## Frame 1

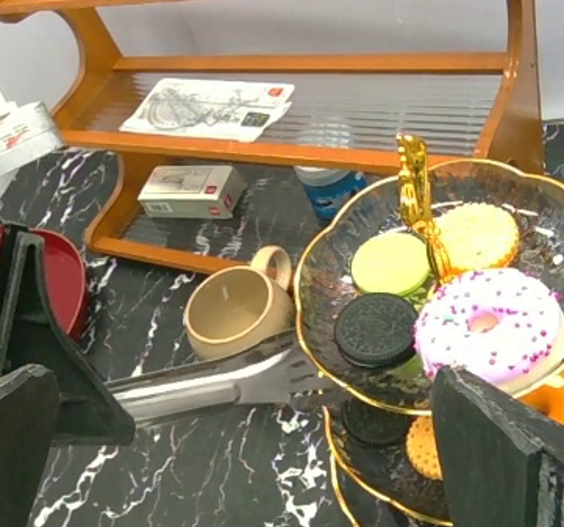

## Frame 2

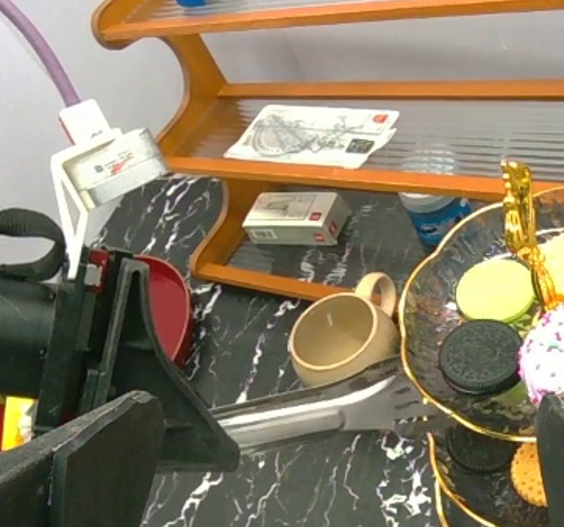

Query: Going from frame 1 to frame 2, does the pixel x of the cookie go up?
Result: yes
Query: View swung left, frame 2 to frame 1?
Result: no
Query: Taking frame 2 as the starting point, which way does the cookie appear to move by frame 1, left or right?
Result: left
